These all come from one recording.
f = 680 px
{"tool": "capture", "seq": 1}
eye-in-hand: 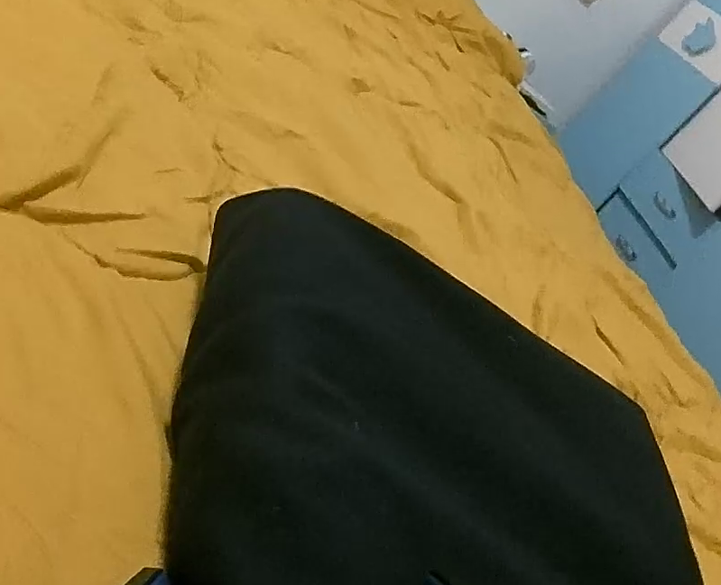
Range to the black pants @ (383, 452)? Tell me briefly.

Roughly 188 millimetres.

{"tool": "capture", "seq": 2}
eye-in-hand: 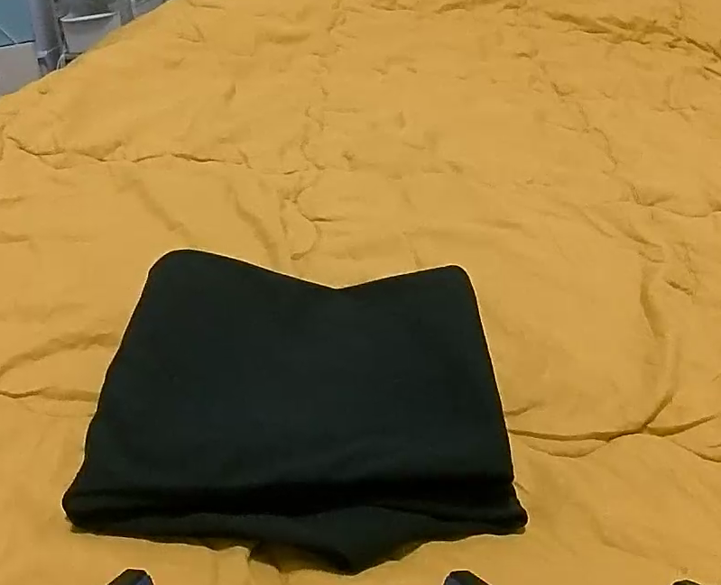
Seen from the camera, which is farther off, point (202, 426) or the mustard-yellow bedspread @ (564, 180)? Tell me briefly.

Looks like the mustard-yellow bedspread @ (564, 180).

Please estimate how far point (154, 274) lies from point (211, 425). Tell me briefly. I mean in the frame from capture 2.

That's roughly 147 millimetres.

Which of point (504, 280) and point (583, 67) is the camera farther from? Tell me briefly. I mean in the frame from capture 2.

That would be point (583, 67).

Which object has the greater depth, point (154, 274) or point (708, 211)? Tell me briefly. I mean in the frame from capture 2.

Point (708, 211) sits farther back.

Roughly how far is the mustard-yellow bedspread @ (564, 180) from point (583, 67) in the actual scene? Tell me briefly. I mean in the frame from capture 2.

Just about 481 millimetres.

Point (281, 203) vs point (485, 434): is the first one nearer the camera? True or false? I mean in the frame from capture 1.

False.

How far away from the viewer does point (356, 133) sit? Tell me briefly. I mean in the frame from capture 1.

Looks like 536 millimetres.

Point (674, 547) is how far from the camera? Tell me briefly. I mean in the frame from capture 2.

Maybe 337 millimetres.

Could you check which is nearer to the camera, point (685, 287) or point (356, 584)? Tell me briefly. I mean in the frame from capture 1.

Point (356, 584) is nearer the lens.

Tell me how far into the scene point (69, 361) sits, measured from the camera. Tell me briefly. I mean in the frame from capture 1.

Looks like 209 millimetres.

